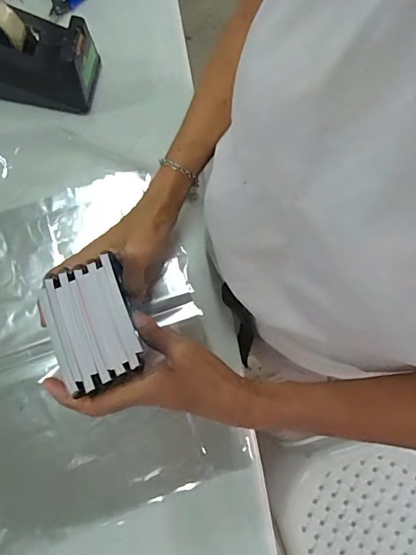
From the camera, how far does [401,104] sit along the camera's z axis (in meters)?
0.20

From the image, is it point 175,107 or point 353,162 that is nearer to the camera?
point 353,162

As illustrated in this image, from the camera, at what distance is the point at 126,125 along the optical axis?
1.641 feet

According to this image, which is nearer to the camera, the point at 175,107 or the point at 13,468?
the point at 13,468

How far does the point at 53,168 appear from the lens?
1.582 ft

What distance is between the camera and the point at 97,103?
1.626 feet

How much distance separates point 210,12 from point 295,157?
1.57 meters

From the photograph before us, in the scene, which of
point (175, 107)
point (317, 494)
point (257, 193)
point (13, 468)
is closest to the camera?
point (257, 193)

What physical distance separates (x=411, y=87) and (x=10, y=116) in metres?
0.45

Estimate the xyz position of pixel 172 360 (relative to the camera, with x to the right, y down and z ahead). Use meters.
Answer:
(-0.031, 0.062, 0.370)

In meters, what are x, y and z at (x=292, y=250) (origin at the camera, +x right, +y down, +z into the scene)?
(0.054, -0.022, 0.305)

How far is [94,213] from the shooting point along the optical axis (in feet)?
1.59

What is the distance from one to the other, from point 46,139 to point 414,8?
1.351 feet

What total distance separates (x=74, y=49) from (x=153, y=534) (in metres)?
0.49

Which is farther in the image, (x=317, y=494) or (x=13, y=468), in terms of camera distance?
(x=317, y=494)

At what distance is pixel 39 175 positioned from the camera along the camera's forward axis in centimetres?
48.0

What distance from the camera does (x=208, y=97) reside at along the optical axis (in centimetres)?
38.1

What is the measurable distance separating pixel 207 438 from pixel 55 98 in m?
0.40

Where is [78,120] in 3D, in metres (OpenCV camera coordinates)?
(-0.154, -0.189, 0.489)

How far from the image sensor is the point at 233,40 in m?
0.36

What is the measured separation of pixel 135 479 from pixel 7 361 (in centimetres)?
17.5

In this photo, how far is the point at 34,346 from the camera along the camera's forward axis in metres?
0.46

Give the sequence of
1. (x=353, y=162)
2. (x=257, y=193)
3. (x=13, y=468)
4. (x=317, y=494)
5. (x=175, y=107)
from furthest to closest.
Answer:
(x=317, y=494) > (x=175, y=107) > (x=13, y=468) > (x=257, y=193) > (x=353, y=162)
